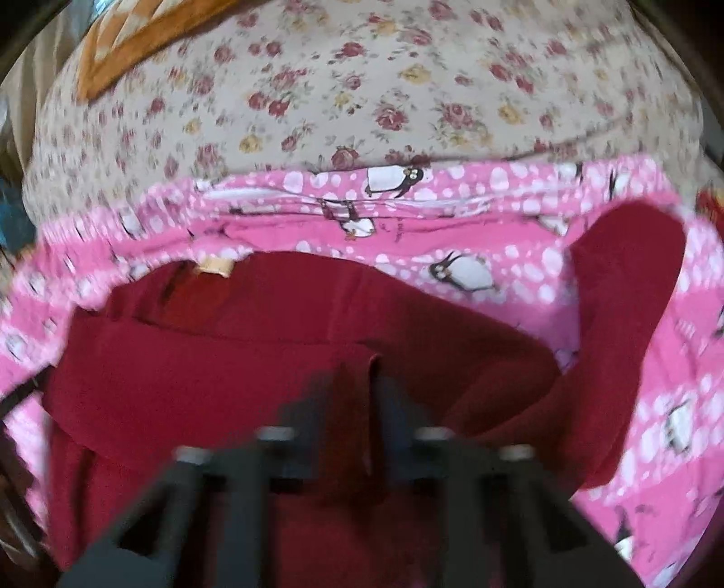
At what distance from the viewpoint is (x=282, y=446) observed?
0.235ft

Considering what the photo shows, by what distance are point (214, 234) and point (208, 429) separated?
0.687 feet

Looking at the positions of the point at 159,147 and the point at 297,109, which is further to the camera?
the point at 159,147

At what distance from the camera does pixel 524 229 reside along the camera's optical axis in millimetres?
200

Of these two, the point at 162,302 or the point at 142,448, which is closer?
the point at 142,448

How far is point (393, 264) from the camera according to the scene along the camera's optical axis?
8.58 inches

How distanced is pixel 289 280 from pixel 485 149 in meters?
0.207

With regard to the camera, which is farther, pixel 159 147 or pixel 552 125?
pixel 159 147

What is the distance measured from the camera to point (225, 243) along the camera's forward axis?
0.259 metres

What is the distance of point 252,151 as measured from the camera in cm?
23.3

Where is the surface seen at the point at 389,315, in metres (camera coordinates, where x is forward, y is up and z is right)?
(0.166, -0.004, 0.024)

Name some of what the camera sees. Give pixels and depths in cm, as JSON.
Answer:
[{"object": "dark red knit garment", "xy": [217, 375], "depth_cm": 16.4}]

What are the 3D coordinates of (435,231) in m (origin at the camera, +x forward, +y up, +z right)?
(0.225, 0.067, 0.074)

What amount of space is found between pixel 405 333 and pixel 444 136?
18.3 centimetres

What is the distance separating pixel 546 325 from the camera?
15.2 cm

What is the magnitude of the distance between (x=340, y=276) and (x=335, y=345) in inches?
2.18

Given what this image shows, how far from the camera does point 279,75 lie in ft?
0.703

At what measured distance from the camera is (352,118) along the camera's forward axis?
21.4cm
